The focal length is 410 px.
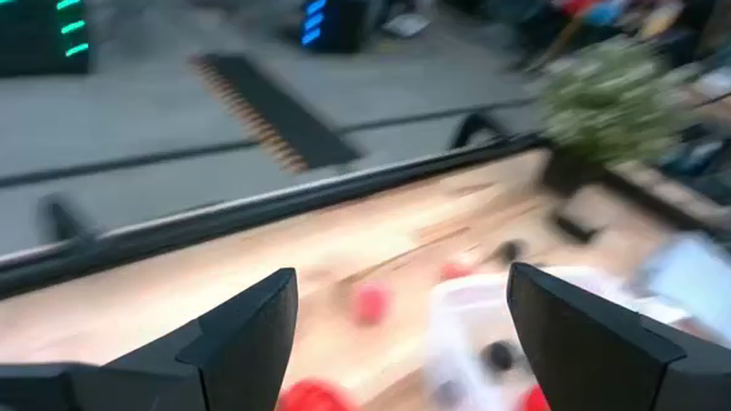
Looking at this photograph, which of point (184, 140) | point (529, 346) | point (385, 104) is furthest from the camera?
point (385, 104)

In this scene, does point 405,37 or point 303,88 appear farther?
point 405,37

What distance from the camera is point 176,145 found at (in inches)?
76.46

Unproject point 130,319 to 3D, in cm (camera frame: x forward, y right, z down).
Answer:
(29.0, -17.0, 8.3)

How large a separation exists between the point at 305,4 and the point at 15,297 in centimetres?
336.8

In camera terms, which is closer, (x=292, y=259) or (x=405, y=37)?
(x=292, y=259)

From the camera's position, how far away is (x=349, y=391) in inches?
11.39

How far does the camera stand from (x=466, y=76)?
3982mm

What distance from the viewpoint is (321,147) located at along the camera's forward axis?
223.8 cm

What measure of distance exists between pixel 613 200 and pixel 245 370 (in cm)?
71.7

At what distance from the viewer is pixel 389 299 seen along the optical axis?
369mm

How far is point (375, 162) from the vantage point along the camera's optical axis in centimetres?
224.4

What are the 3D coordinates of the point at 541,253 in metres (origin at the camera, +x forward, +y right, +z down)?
(0.485, 0.210, 0.057)

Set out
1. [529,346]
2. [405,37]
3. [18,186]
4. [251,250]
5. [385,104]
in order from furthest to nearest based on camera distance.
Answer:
[405,37] → [385,104] → [18,186] → [251,250] → [529,346]

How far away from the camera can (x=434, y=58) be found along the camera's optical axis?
4206mm

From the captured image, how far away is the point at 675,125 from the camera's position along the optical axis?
0.49 metres

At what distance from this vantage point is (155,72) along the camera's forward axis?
248.1 cm

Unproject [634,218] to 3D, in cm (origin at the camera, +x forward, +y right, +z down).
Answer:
(61.8, 41.0, 1.9)

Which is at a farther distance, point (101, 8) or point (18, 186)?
point (101, 8)

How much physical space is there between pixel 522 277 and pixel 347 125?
8.140ft

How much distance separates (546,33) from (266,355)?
4.92m

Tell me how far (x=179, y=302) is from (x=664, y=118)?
563mm

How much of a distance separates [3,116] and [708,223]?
97.54 inches
